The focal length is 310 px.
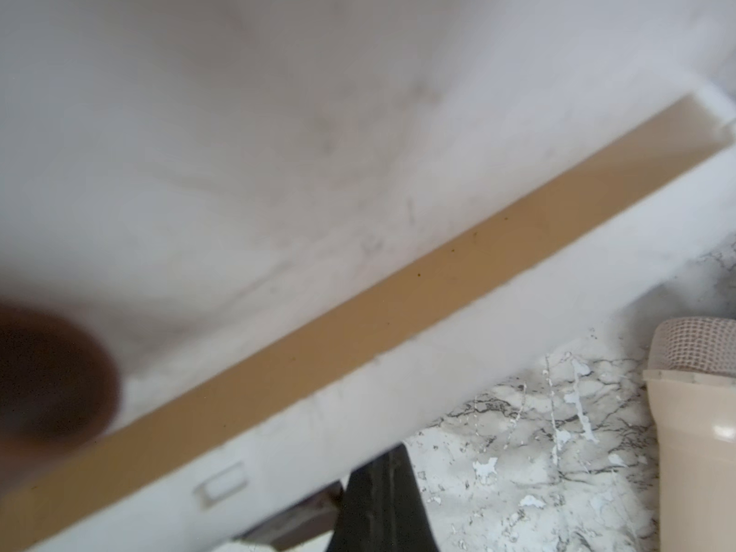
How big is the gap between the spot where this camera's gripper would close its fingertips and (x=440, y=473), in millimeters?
106

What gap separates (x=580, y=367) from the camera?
0.183m

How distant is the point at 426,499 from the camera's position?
17.3cm

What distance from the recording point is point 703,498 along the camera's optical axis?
13.0 centimetres

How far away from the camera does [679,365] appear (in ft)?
0.485

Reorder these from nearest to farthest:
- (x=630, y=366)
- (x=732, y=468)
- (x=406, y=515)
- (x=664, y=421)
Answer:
(x=406, y=515), (x=732, y=468), (x=664, y=421), (x=630, y=366)

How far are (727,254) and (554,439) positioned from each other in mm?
162

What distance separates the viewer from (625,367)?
0.180 metres

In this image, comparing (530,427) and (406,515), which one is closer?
(406,515)

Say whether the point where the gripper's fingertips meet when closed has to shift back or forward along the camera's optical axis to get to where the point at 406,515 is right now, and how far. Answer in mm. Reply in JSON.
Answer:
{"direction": "back", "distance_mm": 31}

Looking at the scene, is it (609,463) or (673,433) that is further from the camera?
(609,463)

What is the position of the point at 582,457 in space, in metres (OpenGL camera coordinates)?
(0.122, -0.096, -0.169)

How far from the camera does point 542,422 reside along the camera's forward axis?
177 millimetres

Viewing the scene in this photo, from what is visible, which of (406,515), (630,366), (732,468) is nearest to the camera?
(406,515)

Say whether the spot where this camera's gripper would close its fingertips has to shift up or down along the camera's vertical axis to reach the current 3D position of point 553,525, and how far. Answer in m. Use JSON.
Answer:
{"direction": "down", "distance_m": 0.074}

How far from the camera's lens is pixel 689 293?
18.8 cm

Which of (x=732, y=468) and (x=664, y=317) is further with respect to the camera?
(x=664, y=317)

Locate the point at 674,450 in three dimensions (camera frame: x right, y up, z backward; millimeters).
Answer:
(149, -79, -144)

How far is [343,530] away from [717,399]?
0.583ft

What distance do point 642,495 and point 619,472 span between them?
14 mm

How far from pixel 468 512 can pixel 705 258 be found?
213mm

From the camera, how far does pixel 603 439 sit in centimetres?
17.1

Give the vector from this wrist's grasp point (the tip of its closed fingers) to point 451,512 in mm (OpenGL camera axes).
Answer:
(44, -72, -75)

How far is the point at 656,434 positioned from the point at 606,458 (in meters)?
0.028

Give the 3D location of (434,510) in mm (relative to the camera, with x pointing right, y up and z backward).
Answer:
(38, -124, -171)

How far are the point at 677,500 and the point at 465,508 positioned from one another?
99 mm

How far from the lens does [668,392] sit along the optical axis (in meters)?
0.148
